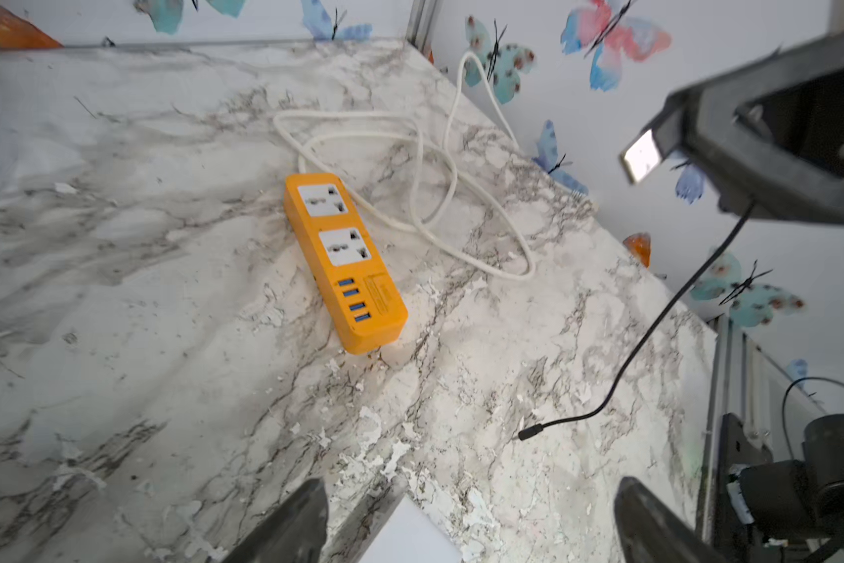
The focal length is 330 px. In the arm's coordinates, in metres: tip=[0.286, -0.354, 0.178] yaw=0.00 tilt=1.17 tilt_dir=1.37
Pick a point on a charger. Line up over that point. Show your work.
Charger: at (408, 550)
Going straight down, the gripper lands at: (360, 539)
Gap right in the picture ≈ 0.024 m
Gap up in the picture ≈ -0.006 m
Picture right, in the arm's axes = (cos(yaw), sin(yaw)) = (cos(0.00), sin(0.00)) = (1.000, 0.000)
Picture up, in the arm's axes = (-sin(yaw), cos(yaw)) = (0.000, 1.000)
Move = gap right × picture right + gap up × picture up = 0.024 × (1.000, 0.000) + (-0.006) × (0.000, 1.000) = (0.024, -0.006) m
Goal = tip + move = (0.286, -0.354) + (0.024, -0.006) = (0.310, -0.360) m
Distance to move = √(0.024² + (-0.006)²) = 0.025 m
Already lined up (within 0.02 m)? 0.025 ≥ 0.02, so no
